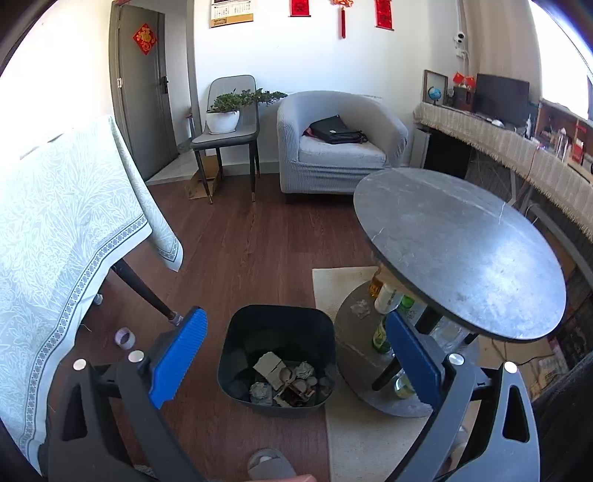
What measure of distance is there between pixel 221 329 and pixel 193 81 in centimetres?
169.2

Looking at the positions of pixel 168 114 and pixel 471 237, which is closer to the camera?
pixel 471 237

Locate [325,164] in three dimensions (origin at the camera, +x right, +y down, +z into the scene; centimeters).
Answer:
(15.8, -42.1, 112.0)

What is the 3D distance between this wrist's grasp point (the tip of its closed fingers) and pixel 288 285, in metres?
0.769

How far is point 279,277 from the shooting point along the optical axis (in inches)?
36.41

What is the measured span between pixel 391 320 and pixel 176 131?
3.062m

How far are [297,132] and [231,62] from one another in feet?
2.913

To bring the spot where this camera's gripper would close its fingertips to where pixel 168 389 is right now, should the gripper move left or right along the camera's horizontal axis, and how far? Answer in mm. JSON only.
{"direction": "left", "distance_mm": 50}

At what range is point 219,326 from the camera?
2.425 feet

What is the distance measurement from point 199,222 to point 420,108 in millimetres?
1825

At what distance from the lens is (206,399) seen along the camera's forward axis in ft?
1.740

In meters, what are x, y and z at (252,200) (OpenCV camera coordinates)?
(-0.270, -0.293, 1.432)

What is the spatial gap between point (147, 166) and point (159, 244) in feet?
6.642

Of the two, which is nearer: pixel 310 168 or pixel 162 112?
pixel 310 168

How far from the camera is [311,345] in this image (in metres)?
0.571

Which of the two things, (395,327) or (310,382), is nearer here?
(395,327)

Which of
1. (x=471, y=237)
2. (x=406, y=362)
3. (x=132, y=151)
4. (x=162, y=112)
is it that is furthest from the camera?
(x=162, y=112)

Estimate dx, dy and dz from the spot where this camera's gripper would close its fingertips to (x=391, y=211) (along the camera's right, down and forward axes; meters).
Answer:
(0.152, -0.088, 0.201)

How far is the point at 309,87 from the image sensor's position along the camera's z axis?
1.347 metres

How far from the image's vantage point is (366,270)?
0.932 meters

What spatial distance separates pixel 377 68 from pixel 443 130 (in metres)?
0.661

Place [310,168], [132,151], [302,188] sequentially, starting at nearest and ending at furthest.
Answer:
[310,168] → [302,188] → [132,151]

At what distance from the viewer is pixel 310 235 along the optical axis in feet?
3.722

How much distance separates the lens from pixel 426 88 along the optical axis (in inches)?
49.12

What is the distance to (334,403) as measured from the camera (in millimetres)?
528

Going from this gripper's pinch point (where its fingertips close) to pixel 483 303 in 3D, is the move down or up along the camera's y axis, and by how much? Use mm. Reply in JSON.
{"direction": "down", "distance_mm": 31}

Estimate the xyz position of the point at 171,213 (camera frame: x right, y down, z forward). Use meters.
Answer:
(-0.830, -0.216, 1.362)
